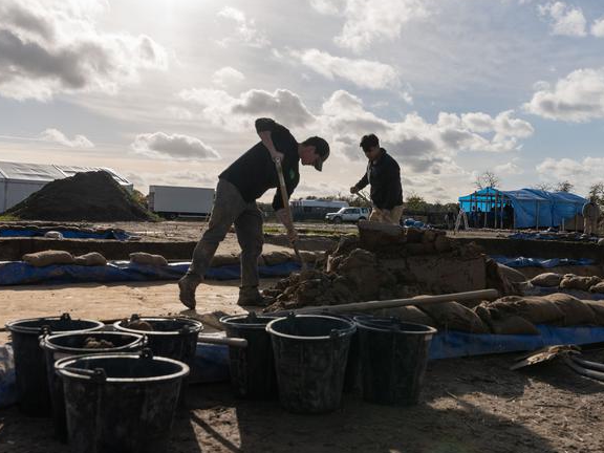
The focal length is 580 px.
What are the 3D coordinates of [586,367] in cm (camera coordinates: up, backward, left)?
(-100, -409, -202)

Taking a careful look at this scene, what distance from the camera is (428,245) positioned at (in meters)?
5.54

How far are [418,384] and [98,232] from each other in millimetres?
11069

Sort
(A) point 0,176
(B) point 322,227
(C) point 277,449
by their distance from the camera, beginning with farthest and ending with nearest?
(A) point 0,176 > (B) point 322,227 > (C) point 277,449

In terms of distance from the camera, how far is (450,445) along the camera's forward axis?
2601mm

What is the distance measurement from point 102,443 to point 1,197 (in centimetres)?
3423

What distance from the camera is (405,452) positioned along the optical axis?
2.49 metres

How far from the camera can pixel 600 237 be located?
1547 centimetres

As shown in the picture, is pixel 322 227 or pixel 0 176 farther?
pixel 0 176

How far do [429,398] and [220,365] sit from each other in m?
1.18

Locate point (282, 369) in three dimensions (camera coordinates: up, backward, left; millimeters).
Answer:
(-700, -2855, 94)

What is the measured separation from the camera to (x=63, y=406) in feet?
7.68

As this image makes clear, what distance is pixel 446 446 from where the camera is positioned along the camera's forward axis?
2584 millimetres

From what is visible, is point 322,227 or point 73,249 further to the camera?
point 322,227

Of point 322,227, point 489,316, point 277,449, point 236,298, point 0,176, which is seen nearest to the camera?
point 277,449

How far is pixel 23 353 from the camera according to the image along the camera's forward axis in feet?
8.59

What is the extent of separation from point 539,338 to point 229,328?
8.72 feet

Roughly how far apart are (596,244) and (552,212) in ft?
59.6

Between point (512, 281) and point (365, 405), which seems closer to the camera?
point (365, 405)

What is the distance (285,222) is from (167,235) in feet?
35.8

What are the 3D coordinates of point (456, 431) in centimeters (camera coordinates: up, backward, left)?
(-98, -278, -74)

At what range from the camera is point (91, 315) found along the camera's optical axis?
183 inches

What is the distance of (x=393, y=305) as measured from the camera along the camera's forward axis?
3.90 meters
